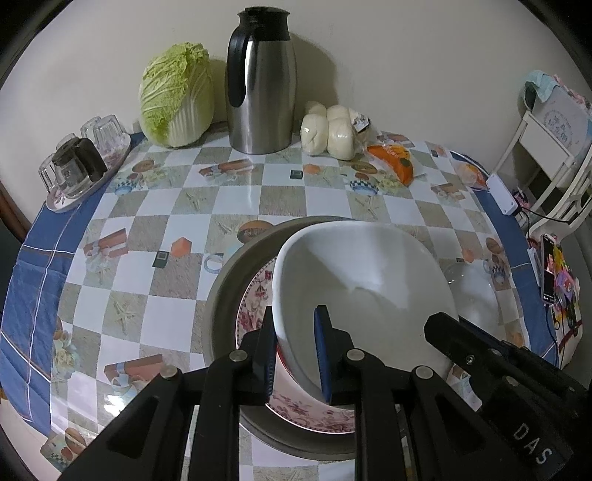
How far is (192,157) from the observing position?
368mm

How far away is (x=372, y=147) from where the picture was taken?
1.255ft

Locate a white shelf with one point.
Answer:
(552, 141)

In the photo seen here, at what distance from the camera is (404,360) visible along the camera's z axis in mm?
125

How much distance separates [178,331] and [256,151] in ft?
1.054

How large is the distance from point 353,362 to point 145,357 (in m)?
0.235

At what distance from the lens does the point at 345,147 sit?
35.3 centimetres

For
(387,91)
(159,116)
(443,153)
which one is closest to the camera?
(159,116)

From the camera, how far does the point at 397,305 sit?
147mm

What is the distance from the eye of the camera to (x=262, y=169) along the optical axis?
0.358 m

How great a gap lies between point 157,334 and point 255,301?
13.0cm

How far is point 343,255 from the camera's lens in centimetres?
14.7

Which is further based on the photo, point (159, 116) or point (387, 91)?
point (387, 91)

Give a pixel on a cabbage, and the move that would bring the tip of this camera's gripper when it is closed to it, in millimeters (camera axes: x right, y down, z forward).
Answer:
(177, 96), offset (-194, -296, 139)

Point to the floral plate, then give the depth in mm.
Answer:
(255, 295), 197 mm

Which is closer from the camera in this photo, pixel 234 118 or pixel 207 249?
pixel 207 249

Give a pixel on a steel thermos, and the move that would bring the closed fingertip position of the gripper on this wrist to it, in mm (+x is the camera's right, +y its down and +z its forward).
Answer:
[260,84], offset (-54, -300, 150)

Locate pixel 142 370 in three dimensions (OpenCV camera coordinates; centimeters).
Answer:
(-16.8, 12.8, 18.5)

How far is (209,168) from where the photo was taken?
13.91 inches

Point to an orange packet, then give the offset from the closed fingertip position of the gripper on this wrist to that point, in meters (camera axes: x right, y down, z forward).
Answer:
(391, 162), offset (0.177, -0.203, 0.236)

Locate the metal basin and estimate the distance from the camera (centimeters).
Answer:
(221, 289), 18.9 centimeters

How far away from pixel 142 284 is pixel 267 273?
170mm

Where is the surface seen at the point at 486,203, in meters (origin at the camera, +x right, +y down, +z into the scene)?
(0.464, -0.123, 0.395)
